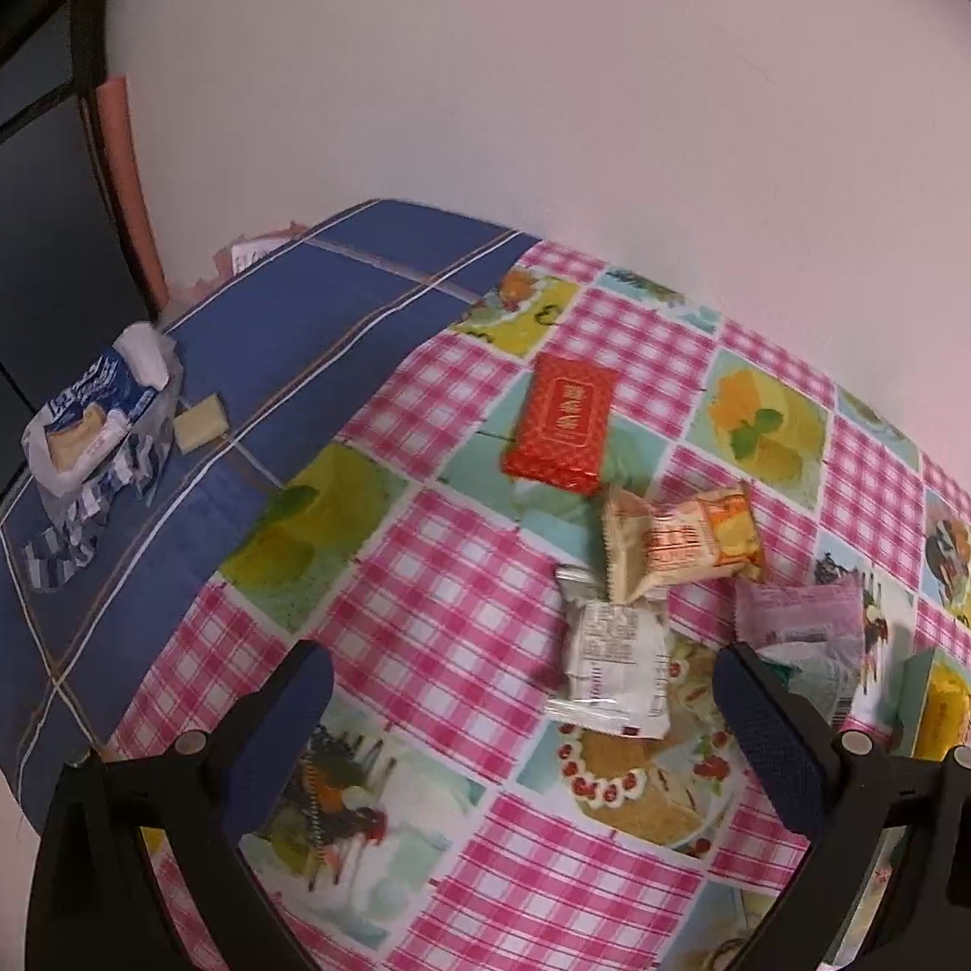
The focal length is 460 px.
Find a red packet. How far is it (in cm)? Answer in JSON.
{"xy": [562, 424], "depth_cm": 28.4}
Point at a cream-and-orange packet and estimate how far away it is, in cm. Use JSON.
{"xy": [679, 543], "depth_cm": 22.3}
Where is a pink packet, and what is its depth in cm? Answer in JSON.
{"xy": [799, 611], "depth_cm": 21.4}
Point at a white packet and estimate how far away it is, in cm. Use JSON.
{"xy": [616, 658], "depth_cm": 20.9}
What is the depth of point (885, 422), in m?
0.338
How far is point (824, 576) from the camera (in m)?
0.265
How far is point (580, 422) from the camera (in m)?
0.288
